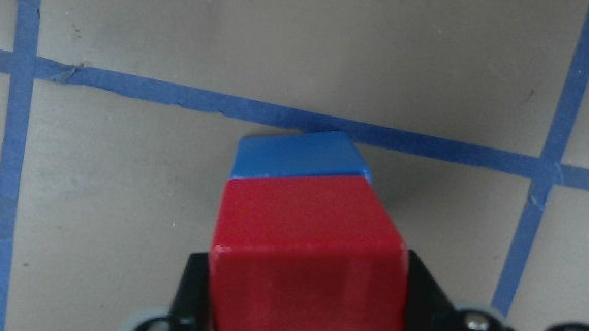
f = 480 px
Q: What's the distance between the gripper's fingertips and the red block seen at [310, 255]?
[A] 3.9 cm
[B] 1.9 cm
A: A
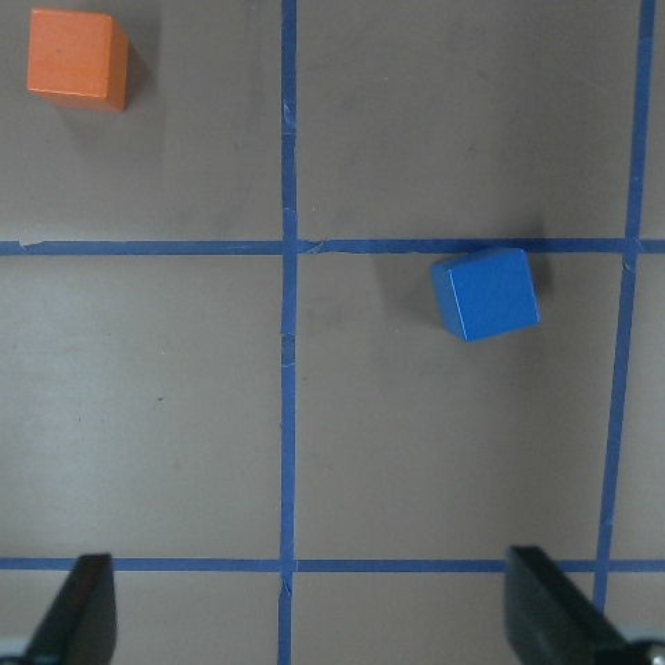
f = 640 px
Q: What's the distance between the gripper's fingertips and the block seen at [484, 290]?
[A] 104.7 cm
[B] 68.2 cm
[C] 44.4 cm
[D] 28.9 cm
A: D
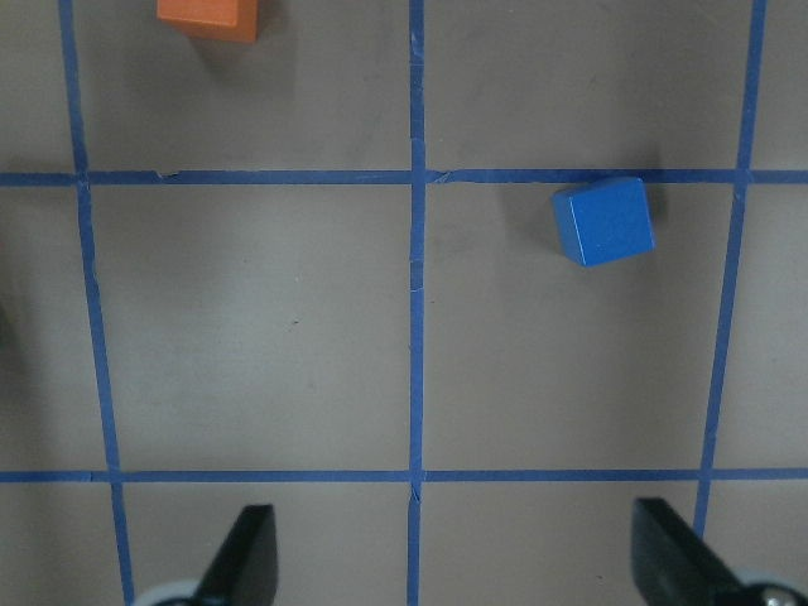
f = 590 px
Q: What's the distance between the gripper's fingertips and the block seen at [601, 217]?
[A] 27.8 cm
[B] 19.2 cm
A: A
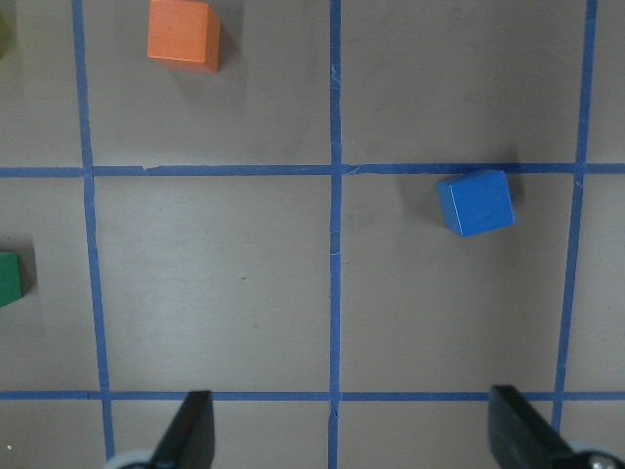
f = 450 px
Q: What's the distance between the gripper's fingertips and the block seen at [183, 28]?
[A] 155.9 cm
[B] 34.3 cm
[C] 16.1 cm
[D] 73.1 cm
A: B
